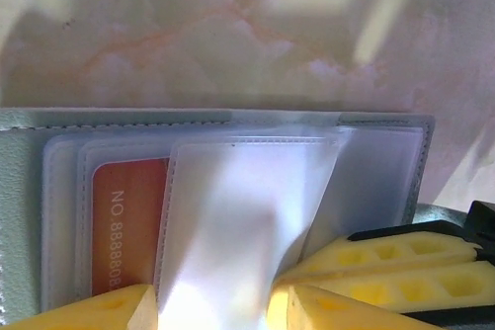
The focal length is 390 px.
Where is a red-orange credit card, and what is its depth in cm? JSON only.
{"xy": [128, 189], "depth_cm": 8.1}
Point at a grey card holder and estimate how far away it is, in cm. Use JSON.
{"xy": [371, 191], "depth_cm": 13.9}
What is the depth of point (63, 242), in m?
0.08
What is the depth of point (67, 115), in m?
0.07
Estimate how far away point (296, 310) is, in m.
0.09
